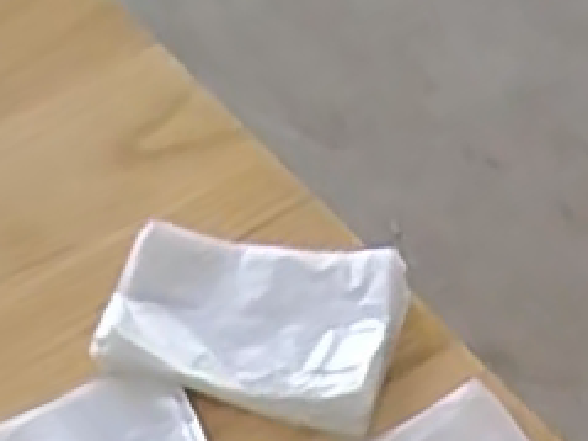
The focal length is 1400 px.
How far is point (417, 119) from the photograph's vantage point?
52.71 inches

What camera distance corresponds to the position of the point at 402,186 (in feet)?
4.24

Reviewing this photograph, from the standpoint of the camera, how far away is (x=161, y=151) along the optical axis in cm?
70.2

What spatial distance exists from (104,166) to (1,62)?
0.11m

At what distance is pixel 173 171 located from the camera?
2.279 ft

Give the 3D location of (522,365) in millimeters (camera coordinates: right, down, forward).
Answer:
(191, 122, 1173)

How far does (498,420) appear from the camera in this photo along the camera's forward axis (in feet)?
1.92

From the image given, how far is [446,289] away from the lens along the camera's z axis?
1224mm

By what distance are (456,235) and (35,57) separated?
1.913 feet

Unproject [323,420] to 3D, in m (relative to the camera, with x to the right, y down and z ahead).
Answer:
(0.013, 0.086, 0.598)

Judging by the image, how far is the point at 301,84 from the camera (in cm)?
135.8

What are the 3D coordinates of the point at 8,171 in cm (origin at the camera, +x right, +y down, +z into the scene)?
(-14.4, -2.5, 70.8)

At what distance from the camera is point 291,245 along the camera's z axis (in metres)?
0.66

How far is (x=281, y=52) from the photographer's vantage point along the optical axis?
4.535ft

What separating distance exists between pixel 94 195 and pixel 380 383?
0.18 meters

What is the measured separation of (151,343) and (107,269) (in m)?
0.07
